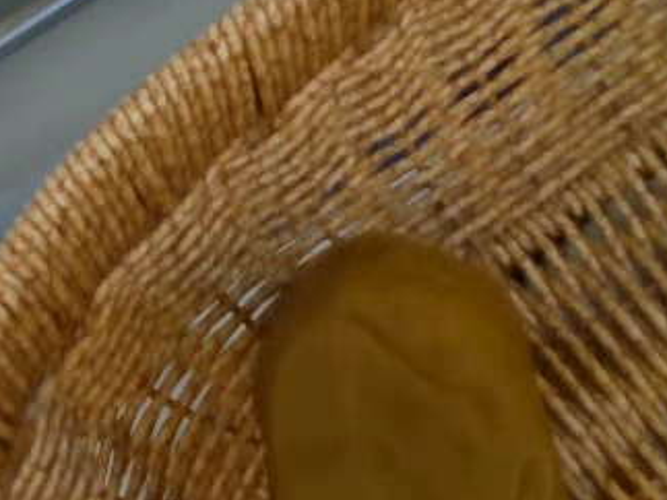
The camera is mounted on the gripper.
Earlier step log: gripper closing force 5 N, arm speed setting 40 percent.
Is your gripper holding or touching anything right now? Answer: No gripper fingers can be seen in the photo, so I can't tell whether I'm holding or touching anything.
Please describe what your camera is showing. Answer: A smooth, rounded yellow-brown object, possibly a potato, appears in front of a woven wicker basket, with a plain grey surface beyond the basket's rim.
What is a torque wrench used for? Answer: A torque wrench is used to tighten a bolt or nut to a set amount of torque.
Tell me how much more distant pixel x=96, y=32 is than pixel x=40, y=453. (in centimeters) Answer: It's 20.2 cm farther away.
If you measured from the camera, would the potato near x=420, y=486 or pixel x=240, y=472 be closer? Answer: That's the potato near x=420, y=486.
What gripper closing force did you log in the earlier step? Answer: 5 N
